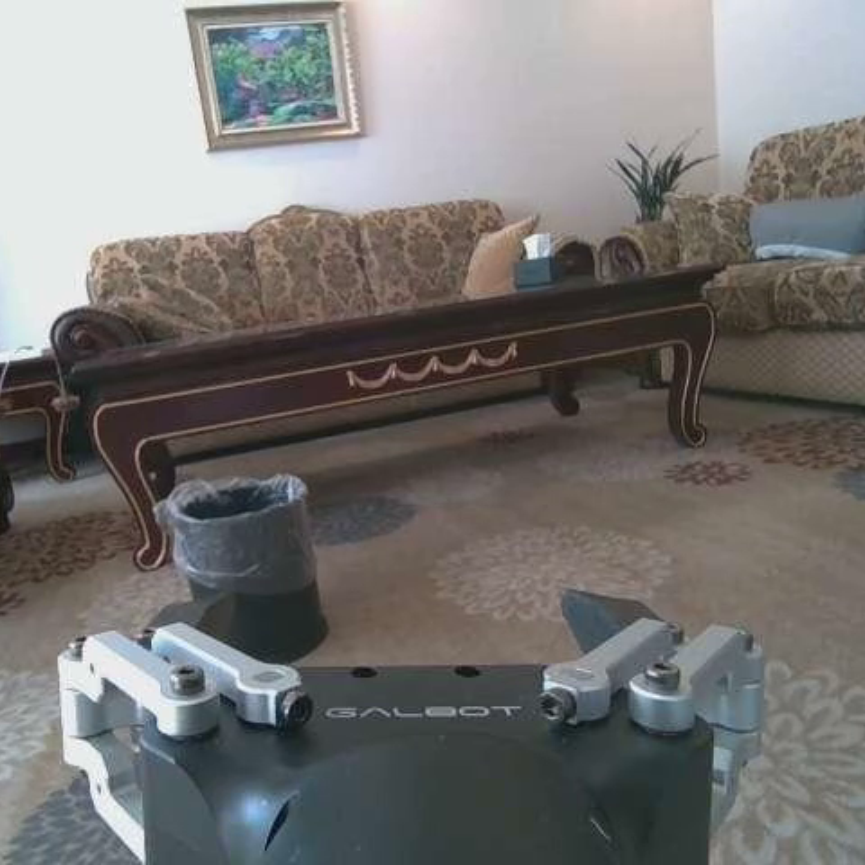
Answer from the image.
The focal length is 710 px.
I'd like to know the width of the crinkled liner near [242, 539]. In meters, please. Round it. 0.21
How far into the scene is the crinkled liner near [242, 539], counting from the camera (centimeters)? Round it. 105
